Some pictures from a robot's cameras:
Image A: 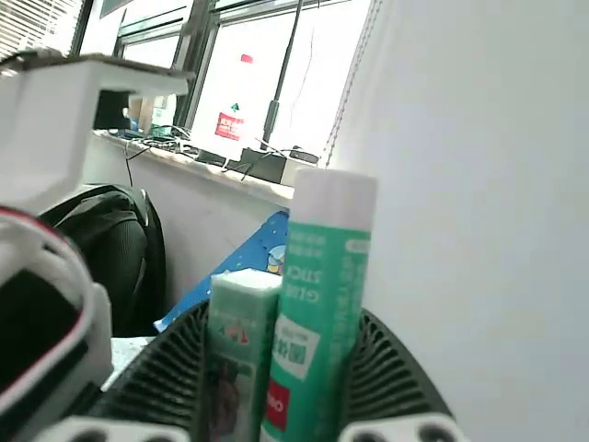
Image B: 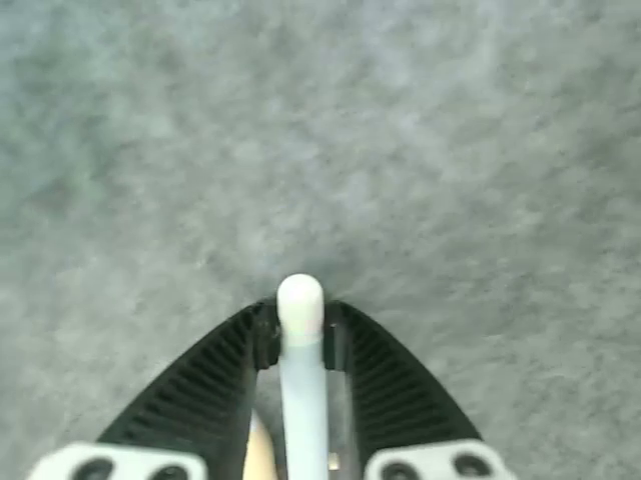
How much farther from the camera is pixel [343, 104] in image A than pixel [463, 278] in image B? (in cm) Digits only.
53.6
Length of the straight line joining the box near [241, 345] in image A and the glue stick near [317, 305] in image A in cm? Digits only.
2.5
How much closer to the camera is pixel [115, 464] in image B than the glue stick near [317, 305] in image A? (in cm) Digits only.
2.5
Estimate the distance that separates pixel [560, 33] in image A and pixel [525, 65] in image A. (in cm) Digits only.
4.4
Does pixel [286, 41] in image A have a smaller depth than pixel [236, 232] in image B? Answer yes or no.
no
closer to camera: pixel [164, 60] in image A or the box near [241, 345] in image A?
box near [241, 345] in image A
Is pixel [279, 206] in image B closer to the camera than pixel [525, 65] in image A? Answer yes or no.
yes
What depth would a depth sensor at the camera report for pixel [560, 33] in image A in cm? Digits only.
43.8
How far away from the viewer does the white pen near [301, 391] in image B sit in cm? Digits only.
12.2
